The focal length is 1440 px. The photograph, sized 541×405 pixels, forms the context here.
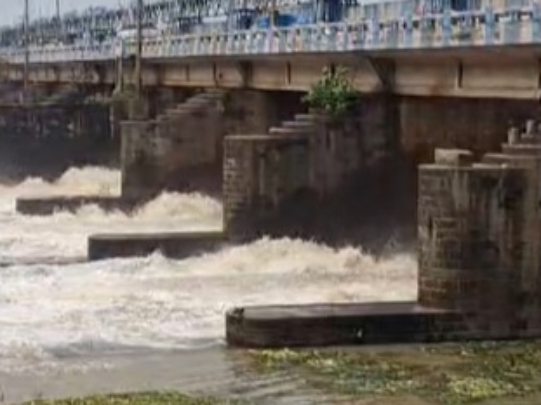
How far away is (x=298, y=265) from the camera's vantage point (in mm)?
33847

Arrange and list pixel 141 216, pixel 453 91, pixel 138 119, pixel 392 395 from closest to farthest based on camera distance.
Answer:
pixel 392 395 → pixel 453 91 → pixel 141 216 → pixel 138 119

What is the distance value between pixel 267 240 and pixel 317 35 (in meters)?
9.03

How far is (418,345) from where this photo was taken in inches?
944

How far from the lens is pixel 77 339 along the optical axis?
78.5ft

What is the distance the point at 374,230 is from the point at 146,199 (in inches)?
477

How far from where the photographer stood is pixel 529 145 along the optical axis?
25.6 m

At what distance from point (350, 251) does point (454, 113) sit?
593 cm

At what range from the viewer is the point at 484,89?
3369cm

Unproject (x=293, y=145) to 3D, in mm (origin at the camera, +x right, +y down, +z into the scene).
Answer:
(584, -1493, 37697)

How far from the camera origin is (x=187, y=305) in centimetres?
2780

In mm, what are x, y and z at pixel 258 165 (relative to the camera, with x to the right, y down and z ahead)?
(-315, -941, 37283)

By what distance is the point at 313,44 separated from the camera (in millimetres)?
42768

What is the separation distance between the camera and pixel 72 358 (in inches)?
885

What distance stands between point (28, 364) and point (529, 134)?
10.0 meters

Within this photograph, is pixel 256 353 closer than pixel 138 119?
Yes

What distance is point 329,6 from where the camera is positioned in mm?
74214

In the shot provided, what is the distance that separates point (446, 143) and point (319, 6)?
3660 centimetres

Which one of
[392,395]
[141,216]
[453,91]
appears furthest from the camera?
[141,216]

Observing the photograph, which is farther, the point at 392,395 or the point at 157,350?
the point at 157,350

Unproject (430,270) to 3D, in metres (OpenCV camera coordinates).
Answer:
(2.72, 1.16, 24.94)

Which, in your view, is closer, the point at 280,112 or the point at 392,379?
the point at 392,379

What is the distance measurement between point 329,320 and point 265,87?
1065 inches
